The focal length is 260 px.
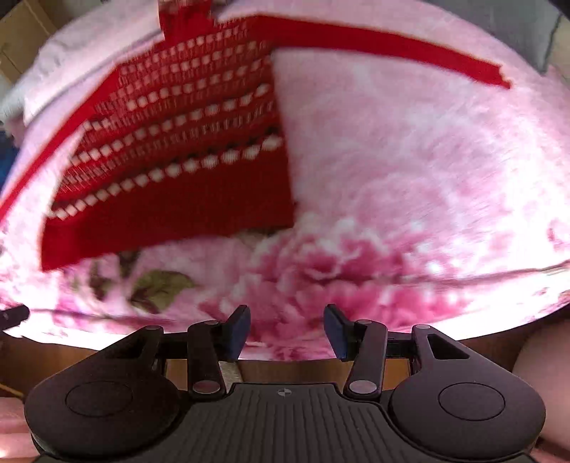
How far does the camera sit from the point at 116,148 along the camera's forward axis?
0.326 meters

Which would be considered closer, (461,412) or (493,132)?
(461,412)

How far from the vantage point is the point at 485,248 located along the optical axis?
218mm

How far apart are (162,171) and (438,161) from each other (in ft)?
1.047

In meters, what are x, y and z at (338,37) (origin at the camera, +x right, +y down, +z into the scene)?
(0.105, -0.392, 0.362)

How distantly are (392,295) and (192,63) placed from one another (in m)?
0.483

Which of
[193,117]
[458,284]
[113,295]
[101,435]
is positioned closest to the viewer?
[101,435]

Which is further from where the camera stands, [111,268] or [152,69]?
[152,69]

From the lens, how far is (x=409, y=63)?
0.319 meters

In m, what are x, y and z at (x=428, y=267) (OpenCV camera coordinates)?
(0.138, 0.012, 0.226)

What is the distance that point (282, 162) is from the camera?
0.272m

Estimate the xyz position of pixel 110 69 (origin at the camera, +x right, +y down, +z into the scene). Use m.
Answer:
(-0.439, -0.477, 0.469)

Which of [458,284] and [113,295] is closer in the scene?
[458,284]

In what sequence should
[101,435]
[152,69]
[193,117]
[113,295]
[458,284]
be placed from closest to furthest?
[101,435] → [458,284] → [113,295] → [193,117] → [152,69]

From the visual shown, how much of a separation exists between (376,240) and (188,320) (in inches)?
7.52

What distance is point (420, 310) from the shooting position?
0.220 meters

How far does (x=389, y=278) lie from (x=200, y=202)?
0.661 ft

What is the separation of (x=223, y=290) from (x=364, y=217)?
147 millimetres

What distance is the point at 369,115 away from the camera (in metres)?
0.284

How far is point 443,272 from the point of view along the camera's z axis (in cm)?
22.3

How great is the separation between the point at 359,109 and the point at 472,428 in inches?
13.28

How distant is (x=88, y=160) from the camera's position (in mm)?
334

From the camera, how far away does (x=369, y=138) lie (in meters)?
0.271
